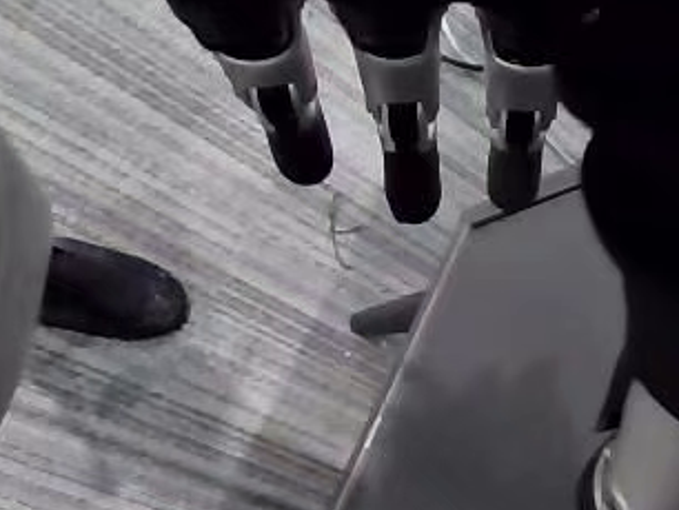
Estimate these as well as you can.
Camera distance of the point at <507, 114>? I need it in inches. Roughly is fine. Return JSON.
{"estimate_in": 6}
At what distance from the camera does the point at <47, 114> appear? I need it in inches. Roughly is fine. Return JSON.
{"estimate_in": 23}
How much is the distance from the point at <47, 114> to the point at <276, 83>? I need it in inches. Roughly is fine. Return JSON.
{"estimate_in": 19}
